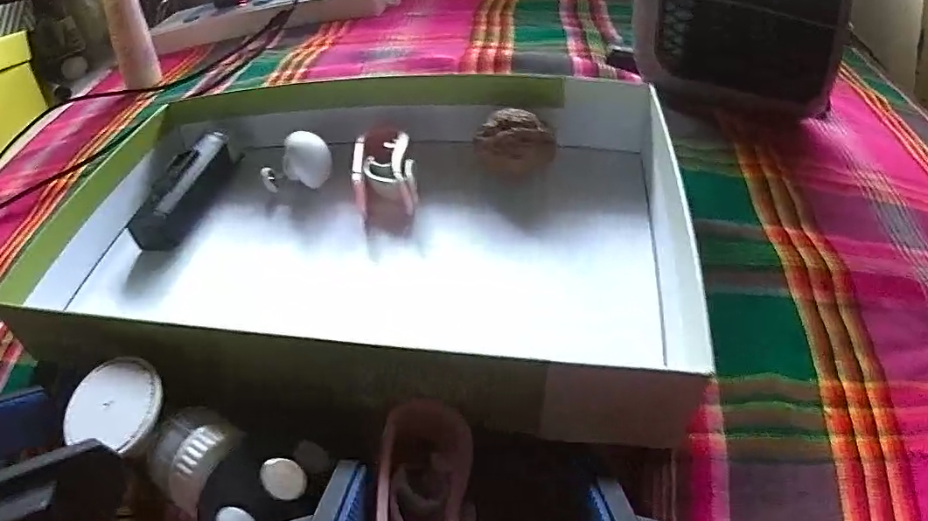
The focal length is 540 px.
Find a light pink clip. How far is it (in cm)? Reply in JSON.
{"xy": [426, 433], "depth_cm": 13.0}
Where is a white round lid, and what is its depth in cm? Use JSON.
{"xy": [115, 406], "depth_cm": 12.1}
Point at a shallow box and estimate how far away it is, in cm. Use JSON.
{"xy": [542, 302], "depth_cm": 17.2}
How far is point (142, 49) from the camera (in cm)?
32.9
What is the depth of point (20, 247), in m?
0.23
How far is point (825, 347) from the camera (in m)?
0.15
